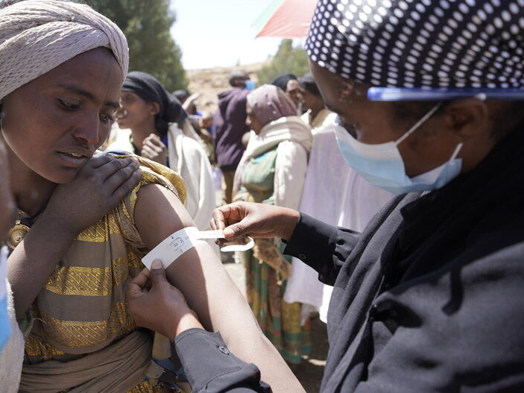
> Width of the white measuring tape seen at (185, 244) please. [meters] Round it.
Roughly 0.03 meters.
> In three-dimensional space, how far apart are the blue surgical face mask seen at (392, 162) and the white measuring tape seen at (185, 244) (meters)? Round it.
Roughly 0.29 meters.
